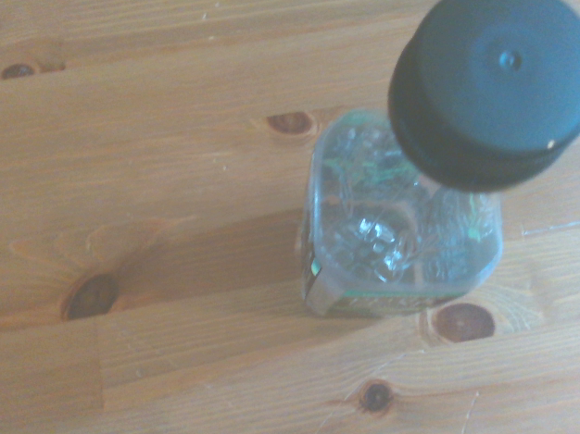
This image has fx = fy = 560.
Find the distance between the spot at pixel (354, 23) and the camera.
around 33.6 cm
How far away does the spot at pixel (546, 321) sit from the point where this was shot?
around 29.4 cm
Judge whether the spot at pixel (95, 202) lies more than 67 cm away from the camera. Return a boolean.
false
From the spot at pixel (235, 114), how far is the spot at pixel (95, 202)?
around 9.1 cm
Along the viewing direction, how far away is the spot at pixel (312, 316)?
around 29.2 cm
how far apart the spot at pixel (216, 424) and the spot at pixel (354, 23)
around 23.8 cm
